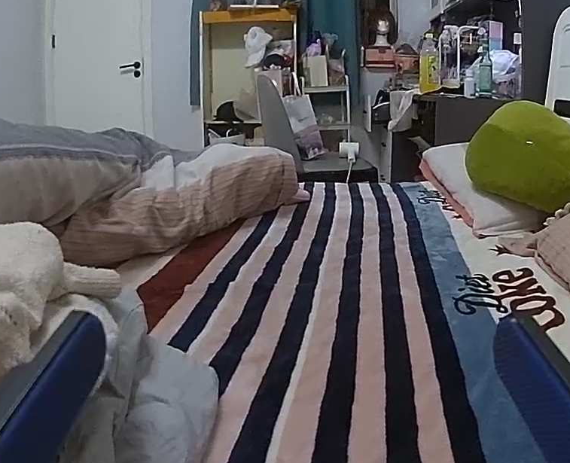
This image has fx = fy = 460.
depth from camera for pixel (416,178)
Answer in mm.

2486

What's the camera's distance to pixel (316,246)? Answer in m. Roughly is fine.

0.96

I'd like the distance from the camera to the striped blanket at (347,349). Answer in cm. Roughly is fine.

58

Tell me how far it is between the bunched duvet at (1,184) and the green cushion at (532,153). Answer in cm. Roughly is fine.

98

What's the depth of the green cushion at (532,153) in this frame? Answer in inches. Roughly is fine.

35

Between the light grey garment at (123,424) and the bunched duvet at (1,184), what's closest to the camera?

light grey garment

